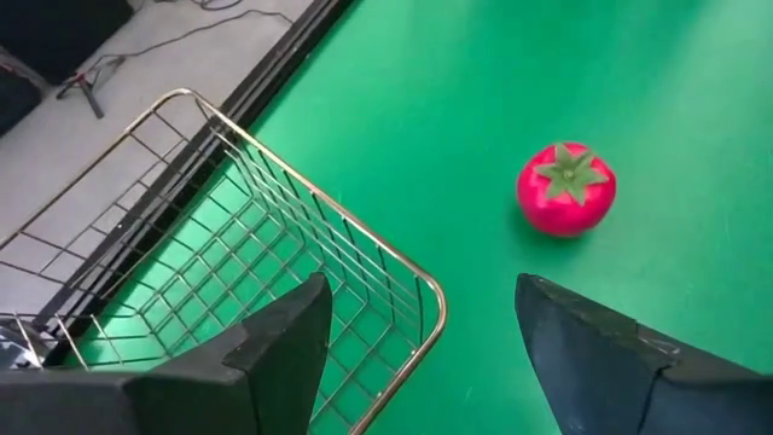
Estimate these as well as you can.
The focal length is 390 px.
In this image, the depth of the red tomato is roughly 279 mm.
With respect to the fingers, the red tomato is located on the right.
